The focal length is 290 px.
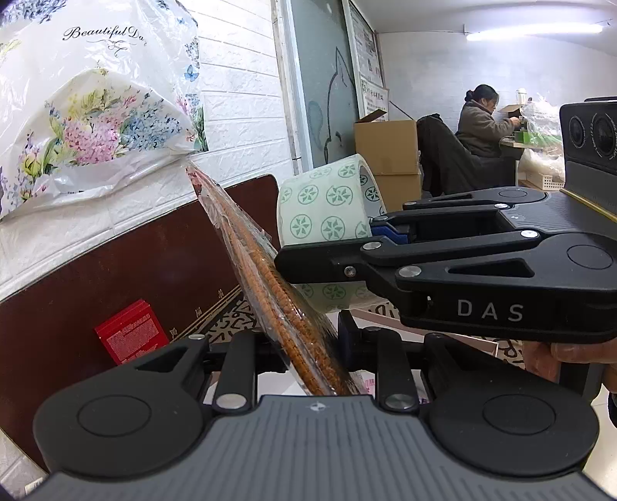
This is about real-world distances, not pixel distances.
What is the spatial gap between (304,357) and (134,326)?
382mm

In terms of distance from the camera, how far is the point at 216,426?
46mm

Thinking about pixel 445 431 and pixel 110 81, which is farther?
pixel 110 81

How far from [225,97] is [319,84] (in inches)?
25.44

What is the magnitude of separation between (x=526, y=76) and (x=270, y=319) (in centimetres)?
311.2

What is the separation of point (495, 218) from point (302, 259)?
0.295 ft

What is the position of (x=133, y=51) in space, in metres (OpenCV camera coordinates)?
(-0.283, -0.305, 0.296)

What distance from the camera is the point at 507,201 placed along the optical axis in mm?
119

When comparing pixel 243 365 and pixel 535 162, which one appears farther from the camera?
pixel 535 162

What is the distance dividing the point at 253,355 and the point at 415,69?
2.938 metres

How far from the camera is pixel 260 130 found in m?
0.782

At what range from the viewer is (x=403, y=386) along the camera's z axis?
0.065 m

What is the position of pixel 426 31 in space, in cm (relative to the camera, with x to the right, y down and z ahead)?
(104.7, -208.4, 203.1)

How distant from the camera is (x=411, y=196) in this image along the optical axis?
56.06 inches

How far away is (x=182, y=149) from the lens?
46.4 centimetres

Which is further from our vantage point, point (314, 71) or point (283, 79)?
point (314, 71)

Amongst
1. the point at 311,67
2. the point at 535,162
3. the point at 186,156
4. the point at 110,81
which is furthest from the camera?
the point at 535,162

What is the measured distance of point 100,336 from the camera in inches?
12.34

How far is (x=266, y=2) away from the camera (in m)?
0.720

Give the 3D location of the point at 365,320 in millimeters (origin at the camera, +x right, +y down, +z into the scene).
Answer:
(62, 91, 358)

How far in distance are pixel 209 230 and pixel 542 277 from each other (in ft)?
1.920

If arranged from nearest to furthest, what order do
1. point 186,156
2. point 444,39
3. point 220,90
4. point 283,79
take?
point 186,156
point 220,90
point 283,79
point 444,39

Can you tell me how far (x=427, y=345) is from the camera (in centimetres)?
9.0
